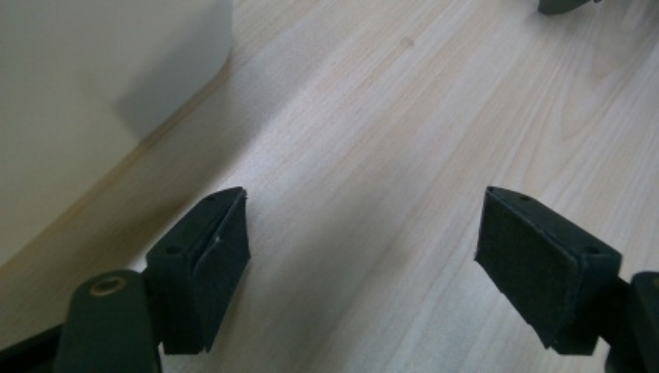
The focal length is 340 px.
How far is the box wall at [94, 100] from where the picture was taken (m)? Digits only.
0.072
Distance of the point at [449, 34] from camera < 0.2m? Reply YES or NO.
YES
